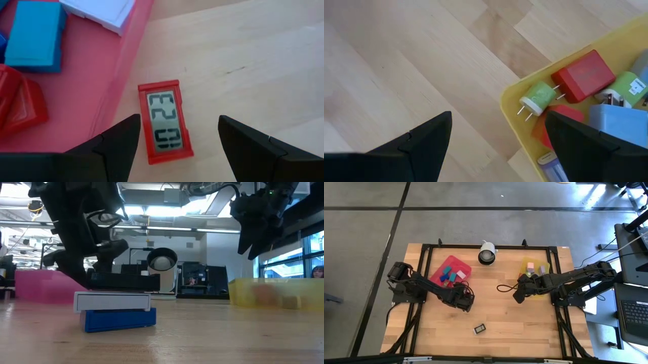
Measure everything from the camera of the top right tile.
Looking down from my wrist, is the pale blue block located at (617, 121) off to my left?

no

Quick check: fingertips to the red block located at (583, 76), along the approach axis, how far, in cm?

9.3

Is the yellow tray located at (514, 109) on the gripper's line, within 3.7 centimetres?

no

My fingers vs the red block located at (583, 76): how far apart, left to right, in cm? Count right as positive.

10.5

